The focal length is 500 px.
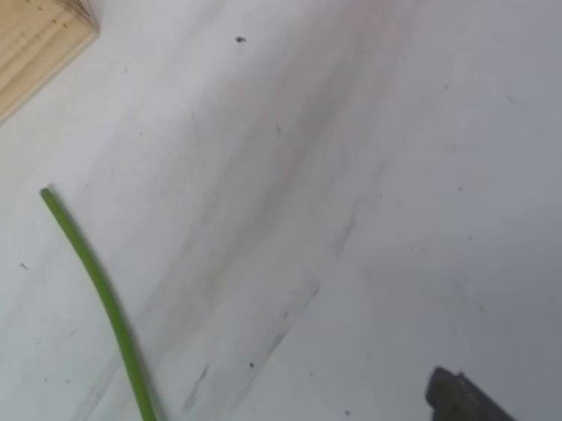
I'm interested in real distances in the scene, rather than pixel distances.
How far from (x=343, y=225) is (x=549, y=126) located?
64mm

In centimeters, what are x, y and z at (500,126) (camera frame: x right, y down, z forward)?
(6.3, -2.5, 16.3)

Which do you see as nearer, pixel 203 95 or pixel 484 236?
pixel 484 236

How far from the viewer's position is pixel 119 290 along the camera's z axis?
0.199 meters

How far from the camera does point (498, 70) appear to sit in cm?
16.6

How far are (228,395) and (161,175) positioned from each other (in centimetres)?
8.0

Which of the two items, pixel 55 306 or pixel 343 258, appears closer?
pixel 343 258

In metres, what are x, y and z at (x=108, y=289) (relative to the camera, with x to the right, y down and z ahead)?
(-0.071, 0.029, 0.200)

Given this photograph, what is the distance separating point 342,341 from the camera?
0.552ft

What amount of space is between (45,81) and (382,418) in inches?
7.92

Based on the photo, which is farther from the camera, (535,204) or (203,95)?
(203,95)

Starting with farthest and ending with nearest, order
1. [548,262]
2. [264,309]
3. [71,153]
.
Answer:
[71,153]
[264,309]
[548,262]

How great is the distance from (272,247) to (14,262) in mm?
128

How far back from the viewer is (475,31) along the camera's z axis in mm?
170

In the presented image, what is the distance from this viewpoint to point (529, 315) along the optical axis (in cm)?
15.4

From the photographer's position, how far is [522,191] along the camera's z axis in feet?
0.522

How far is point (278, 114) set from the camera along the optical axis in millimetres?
189

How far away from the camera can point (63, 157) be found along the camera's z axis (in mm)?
224

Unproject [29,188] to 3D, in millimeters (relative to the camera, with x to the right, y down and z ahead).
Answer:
(-123, -9, 229)

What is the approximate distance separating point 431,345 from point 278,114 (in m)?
0.084

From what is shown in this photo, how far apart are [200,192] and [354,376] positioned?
78 mm

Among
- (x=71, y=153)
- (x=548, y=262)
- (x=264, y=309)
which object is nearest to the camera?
(x=548, y=262)

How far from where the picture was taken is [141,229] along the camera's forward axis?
20.1 centimetres
